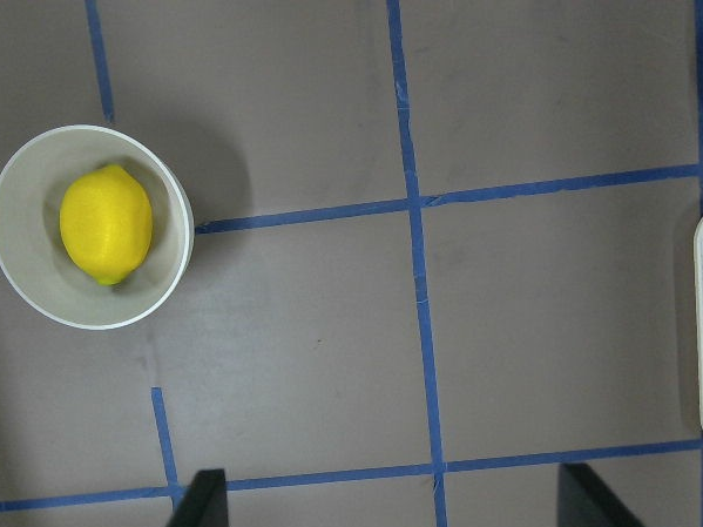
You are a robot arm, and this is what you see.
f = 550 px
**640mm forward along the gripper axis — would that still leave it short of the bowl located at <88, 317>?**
No.

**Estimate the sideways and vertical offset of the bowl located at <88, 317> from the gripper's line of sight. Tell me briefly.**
About 215mm to the left and 1mm up.

